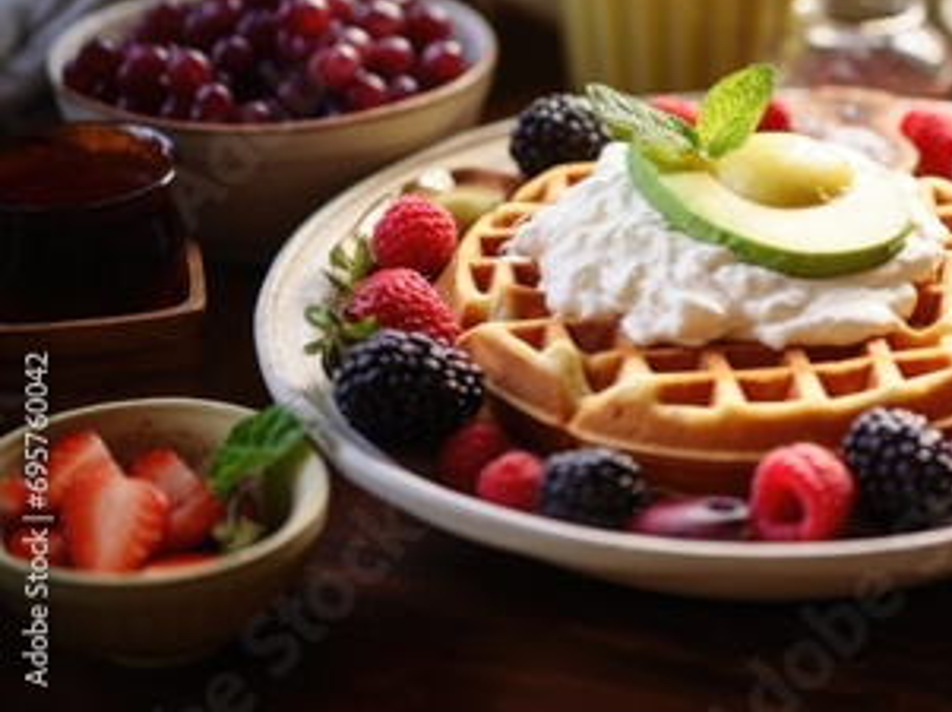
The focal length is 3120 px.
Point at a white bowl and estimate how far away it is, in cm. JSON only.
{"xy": [283, 156], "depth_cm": 96.8}
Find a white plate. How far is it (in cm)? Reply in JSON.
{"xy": [751, 561], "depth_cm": 78.0}
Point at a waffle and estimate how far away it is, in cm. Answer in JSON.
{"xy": [751, 381], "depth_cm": 83.4}
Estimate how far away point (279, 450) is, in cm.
80.0
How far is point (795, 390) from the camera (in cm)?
83.1
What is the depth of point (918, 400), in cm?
83.0
